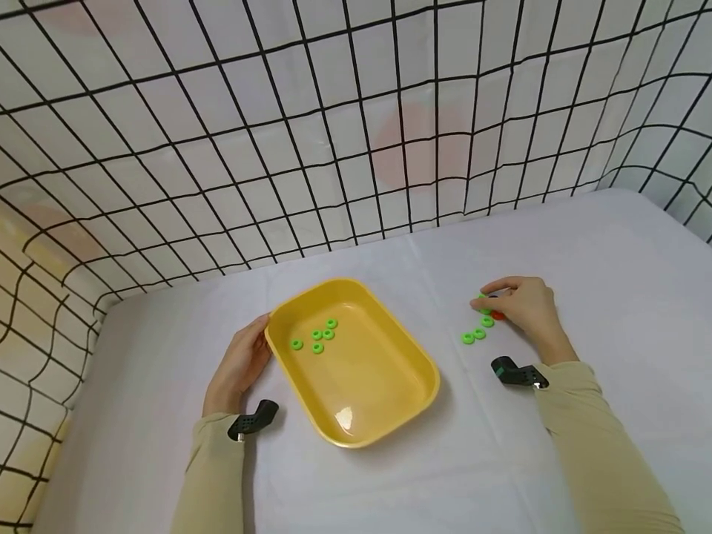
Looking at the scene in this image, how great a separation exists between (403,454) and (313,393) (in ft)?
0.449

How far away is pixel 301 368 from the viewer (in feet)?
1.676

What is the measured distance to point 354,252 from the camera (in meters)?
0.663

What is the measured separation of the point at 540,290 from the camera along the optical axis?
46.7 centimetres

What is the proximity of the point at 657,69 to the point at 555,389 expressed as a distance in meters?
0.517

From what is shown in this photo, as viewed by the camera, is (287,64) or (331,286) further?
(331,286)

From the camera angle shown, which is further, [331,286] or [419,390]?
[331,286]

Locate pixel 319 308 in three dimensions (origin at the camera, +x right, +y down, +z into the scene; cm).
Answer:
(-5.6, 7.0, 53.9)

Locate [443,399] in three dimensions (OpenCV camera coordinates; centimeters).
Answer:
(11.1, 19.0, 46.6)

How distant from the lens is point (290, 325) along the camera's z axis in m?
0.548

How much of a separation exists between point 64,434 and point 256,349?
0.959ft

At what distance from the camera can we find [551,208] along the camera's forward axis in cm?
66.0

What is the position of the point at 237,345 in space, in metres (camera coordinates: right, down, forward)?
(-0.162, 0.119, 0.478)

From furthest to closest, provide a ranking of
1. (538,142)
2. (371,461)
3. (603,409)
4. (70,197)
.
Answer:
1. (538,142)
2. (70,197)
3. (371,461)
4. (603,409)

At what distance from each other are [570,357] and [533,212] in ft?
1.113

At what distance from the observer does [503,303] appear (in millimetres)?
492

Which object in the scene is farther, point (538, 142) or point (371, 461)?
point (538, 142)

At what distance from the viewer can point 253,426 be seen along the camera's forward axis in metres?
0.442

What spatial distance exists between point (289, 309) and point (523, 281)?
1.079ft

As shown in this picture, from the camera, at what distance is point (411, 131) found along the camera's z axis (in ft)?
1.714

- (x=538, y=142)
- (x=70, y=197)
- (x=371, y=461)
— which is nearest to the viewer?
(x=371, y=461)

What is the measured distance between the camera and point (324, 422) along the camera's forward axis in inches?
17.45

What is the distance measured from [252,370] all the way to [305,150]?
0.356 metres
